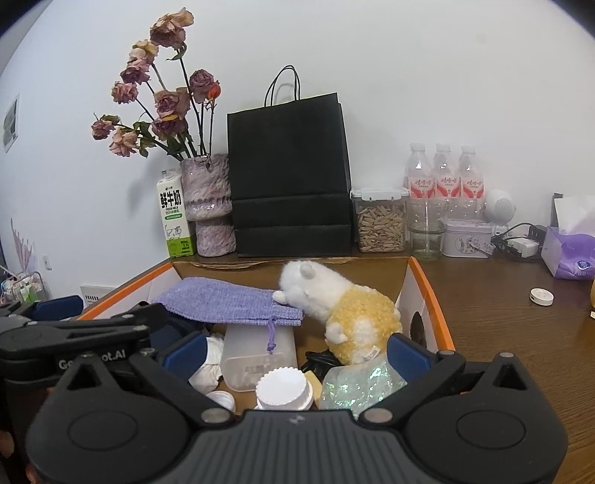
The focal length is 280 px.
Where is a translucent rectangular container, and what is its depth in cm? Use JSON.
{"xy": [259, 357], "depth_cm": 20.5}
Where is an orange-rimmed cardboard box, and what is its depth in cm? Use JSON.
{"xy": [427, 287], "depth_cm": 22.1}
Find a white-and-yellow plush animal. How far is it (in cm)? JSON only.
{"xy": [341, 305], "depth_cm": 21.7}
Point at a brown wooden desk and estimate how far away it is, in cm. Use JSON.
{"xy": [501, 320], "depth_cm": 26.6}
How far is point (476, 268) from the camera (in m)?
0.419
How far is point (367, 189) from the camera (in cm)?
54.5
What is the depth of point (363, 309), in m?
0.198
